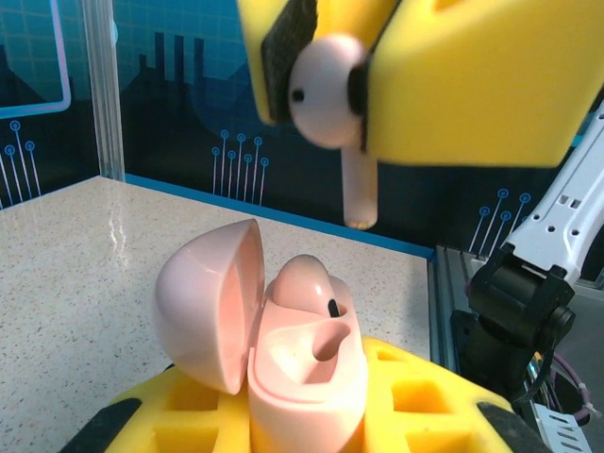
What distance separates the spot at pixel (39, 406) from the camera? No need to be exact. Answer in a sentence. I'd estimate 0.32 m.
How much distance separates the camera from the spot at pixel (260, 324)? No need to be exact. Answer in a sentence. It's 0.07 m away.
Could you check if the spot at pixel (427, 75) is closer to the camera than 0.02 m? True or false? False
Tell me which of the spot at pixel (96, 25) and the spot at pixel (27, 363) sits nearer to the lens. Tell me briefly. The spot at pixel (27, 363).
